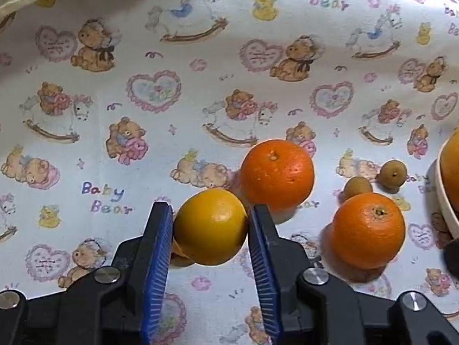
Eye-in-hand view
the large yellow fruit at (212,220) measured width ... 2.5 cm
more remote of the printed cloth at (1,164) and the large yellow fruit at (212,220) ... the printed cloth
